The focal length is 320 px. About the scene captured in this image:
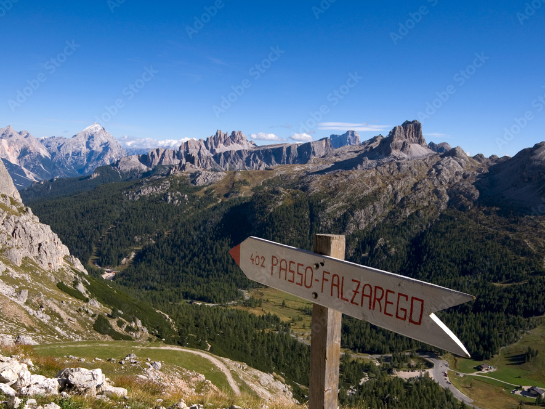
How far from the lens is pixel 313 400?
628 cm

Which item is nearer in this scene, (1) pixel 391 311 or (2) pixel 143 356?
(1) pixel 391 311

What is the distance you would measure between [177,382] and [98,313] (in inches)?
2136

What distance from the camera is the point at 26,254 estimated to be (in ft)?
266

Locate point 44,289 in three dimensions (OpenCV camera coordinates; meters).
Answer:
(-45.83, 17.19, 66.96)

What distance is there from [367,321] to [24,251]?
97412mm

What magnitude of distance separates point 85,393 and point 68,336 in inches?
2083

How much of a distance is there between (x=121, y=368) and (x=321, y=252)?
26754mm

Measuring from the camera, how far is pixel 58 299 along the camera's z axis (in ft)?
212

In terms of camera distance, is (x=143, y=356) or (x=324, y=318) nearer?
(x=324, y=318)

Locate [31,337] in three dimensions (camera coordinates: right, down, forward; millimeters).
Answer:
(-30524, 16982, 42359)

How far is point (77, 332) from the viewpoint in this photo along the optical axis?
189ft

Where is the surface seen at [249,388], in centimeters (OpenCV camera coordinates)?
(-276, 2342, 4116)

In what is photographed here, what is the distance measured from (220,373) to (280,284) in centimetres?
3891

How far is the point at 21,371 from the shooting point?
970 centimetres

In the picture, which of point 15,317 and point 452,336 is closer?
point 452,336

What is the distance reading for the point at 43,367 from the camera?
12.3 metres

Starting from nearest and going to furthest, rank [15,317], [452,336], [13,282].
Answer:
[452,336], [15,317], [13,282]

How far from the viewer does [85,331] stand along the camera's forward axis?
197 feet

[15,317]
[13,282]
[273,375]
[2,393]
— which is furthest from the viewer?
[273,375]

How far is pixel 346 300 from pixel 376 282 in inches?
28.8

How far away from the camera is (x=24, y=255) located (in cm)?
8019

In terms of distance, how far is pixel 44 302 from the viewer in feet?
196
